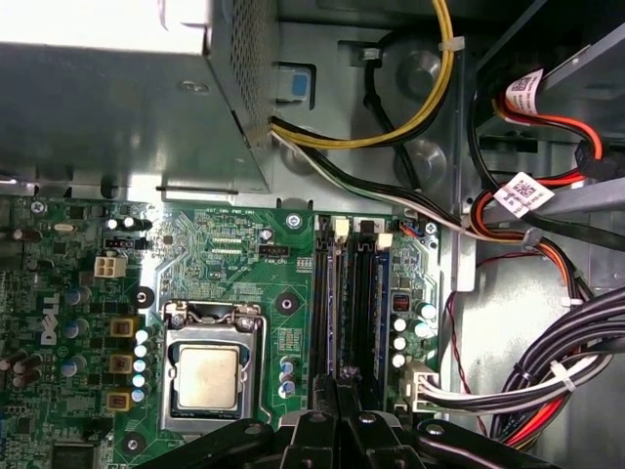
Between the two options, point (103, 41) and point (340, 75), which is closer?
point (103, 41)

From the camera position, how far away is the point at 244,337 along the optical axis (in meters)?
0.196

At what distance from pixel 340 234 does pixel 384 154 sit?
0.057m

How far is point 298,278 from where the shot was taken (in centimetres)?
20.3

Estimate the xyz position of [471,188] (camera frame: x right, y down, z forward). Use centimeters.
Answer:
(8.9, -2.9, 21.4)

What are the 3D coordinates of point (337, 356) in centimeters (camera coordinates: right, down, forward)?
(1.3, 5.7, 19.1)

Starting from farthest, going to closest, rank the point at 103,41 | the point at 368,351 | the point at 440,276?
the point at 440,276
the point at 368,351
the point at 103,41

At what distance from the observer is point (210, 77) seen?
72 millimetres

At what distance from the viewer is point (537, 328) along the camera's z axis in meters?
0.224

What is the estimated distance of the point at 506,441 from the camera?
0.154 meters

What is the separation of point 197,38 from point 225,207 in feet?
0.473

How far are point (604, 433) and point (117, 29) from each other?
0.300 meters

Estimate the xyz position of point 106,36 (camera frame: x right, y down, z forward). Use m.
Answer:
(-0.033, -0.033, 0.063)

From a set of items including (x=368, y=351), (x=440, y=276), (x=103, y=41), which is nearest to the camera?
(x=103, y=41)

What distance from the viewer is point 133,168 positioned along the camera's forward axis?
0.530 feet

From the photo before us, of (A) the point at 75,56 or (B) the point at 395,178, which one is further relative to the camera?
(B) the point at 395,178

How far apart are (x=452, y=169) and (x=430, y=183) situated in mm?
15

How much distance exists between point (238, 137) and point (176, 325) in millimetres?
124

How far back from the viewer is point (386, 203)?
211mm

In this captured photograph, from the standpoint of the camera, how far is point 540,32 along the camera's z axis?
16.0 centimetres

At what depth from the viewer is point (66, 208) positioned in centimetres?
20.1

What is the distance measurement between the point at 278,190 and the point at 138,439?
0.149 meters

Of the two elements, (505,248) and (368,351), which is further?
(505,248)
